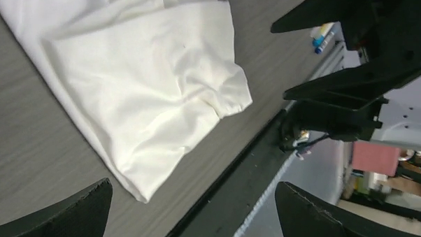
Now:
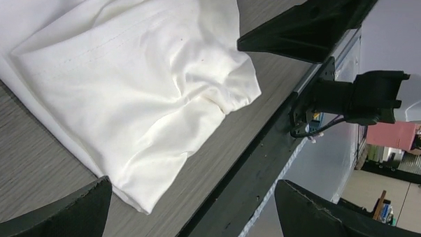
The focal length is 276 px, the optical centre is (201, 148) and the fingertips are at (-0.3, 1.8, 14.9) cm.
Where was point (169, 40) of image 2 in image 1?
[174, 46]
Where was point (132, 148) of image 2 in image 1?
[136, 136]
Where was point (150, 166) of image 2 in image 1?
[151, 156]
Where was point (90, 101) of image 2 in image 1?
[104, 88]
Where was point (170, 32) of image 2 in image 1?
[175, 39]
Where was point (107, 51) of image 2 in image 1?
[122, 47]
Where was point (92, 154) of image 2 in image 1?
[101, 137]
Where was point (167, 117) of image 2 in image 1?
[168, 113]
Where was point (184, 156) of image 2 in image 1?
[182, 151]
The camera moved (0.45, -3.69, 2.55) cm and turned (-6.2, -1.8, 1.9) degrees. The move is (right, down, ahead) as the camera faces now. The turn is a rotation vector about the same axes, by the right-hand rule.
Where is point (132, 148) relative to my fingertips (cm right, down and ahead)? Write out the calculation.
Match in image 1: (136, 136)
Lens distortion: small
With the camera's turn undone = (136, 136) rotated by (6.2, 1.8, -1.9) degrees = (144, 108)
Shift in y = 108 - 148 = -40 px
Pixels from centre = 108 - 148 = -40 px
Depth = (focal length * move down - pixels from centre * move ahead) / shift = (276 * (-3.69) - (-40) * 2.55) / (-40) = (-1018.44 - (-102)) / (-40) = -916.44 / (-40) = 22.9 cm
Right of the camera = (x - centre x) * depth / focal length = (132 - 201) * 22.9 / 276 = -5.7 cm
Down from the camera = (y - centre y) * depth / focal length = (148 - 148) * 22.9 / 276 = 0.0 cm
From the fingertips = (right, down, depth) - fingertips = (-5.7, 0.0, 22.9) - (-0.3, 1.8, 14.9) = (-5.4, -1.8, 8.0) cm
Between the fingers? no
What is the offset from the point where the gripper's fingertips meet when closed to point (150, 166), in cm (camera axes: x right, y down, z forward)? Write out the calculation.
Match in image 1: (151, 156)
Lens distortion: small
With the camera's turn undone = (151, 156) rotated by (6.2, 1.8, -1.9) degrees = (160, 128)
Shift in y = 128 - 166 = -38 px
Pixels from centre = 128 - 148 = -20 px
Depth = (focal length * move down - pixels from centre * move ahead) / shift = (276 * (-3.69) - (-20) * 2.55) / (-38) = (-1018.44 - (-51)) / (-38) = -967.44 / (-38) = 25.5 cm
Right of the camera = (x - centre x) * depth / focal length = (150 - 201) * 25.5 / 276 = -4.7 cm
Down from the camera = (y - centre y) * depth / focal length = (166 - 148) * 25.5 / 276 = 1.7 cm
From the fingertips = (right, down, depth) - fingertips = (-4.7, 1.7, 25.5) - (-0.3, 1.8, 14.9) = (-4.4, -0.1, 10.6) cm
Between the fingers? no
